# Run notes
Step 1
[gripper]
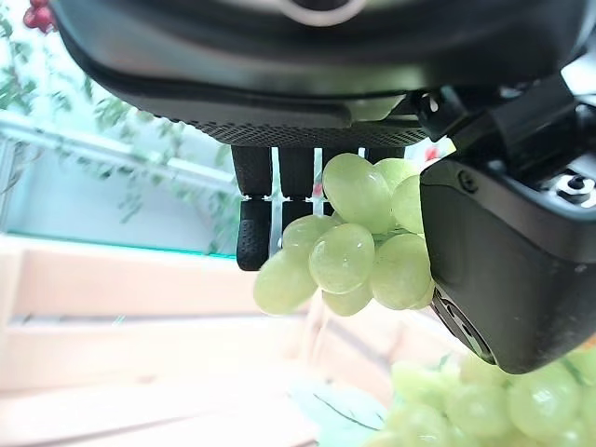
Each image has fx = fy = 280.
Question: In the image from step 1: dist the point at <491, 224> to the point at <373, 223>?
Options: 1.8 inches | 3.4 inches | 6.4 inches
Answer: 1.8 inches

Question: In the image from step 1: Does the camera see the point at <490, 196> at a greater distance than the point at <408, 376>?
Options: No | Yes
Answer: No

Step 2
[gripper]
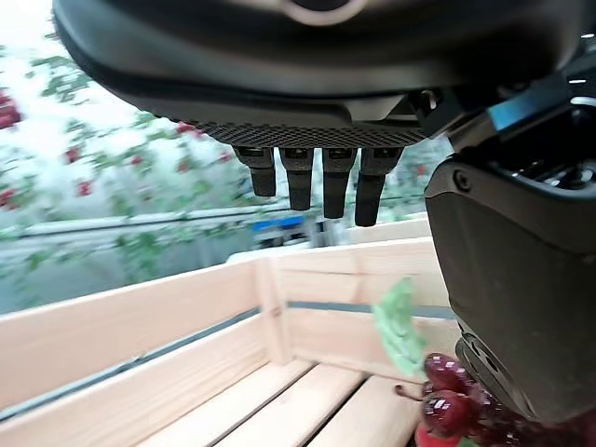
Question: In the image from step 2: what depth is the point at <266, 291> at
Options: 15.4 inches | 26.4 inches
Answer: 15.4 inches

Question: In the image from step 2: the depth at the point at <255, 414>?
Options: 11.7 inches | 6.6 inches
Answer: 11.7 inches

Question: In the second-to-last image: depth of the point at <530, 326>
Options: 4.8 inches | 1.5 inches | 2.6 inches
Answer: 2.6 inches

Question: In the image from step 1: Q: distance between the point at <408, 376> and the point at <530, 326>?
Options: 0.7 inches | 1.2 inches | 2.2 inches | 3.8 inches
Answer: 3.8 inches

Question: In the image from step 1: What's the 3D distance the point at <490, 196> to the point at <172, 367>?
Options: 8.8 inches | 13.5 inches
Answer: 13.5 inches

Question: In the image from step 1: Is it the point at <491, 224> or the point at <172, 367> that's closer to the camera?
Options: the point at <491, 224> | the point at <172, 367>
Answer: the point at <491, 224>

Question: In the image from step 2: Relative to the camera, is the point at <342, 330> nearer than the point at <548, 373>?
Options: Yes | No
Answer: No

